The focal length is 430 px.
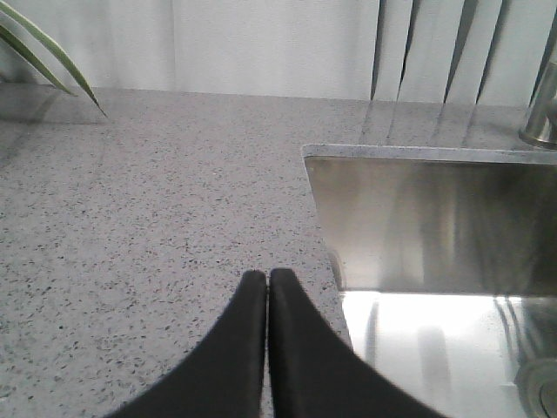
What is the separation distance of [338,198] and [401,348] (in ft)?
0.611

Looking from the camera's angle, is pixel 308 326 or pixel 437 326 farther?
pixel 437 326

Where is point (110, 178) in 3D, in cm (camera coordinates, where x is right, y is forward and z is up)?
(-13.6, 37.8, 1.1)

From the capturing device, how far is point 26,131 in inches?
18.17

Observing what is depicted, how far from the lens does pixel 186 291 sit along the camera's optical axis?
257 mm

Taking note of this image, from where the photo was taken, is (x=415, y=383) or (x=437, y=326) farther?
(x=437, y=326)

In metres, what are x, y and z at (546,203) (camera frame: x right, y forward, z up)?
(0.336, 0.521, -0.016)

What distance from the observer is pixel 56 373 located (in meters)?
0.205

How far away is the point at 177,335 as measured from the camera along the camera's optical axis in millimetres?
227

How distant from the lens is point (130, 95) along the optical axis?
59.1 centimetres

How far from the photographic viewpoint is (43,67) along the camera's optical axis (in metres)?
0.591

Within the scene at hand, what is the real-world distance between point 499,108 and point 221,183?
1.546 ft

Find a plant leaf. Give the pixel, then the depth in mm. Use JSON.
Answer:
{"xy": [53, 47], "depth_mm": 414}

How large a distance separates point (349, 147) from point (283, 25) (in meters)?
0.216

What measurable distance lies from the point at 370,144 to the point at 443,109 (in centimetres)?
19.3

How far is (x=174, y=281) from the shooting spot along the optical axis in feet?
0.865

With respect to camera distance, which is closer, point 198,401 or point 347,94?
point 198,401

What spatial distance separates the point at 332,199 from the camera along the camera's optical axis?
500 millimetres
